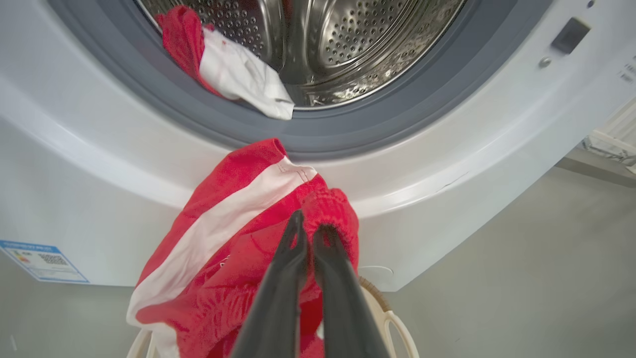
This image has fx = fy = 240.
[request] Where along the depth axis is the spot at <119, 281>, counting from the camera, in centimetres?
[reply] About 31.6 centimetres.
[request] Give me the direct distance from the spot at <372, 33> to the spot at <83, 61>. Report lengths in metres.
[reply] About 0.463 metres.
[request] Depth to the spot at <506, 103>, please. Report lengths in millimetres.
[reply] About 199 millimetres.
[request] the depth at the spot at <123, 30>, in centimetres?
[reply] About 14.4 centimetres.
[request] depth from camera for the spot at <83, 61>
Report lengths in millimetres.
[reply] About 142 millimetres.
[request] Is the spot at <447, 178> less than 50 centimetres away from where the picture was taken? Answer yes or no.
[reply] Yes.
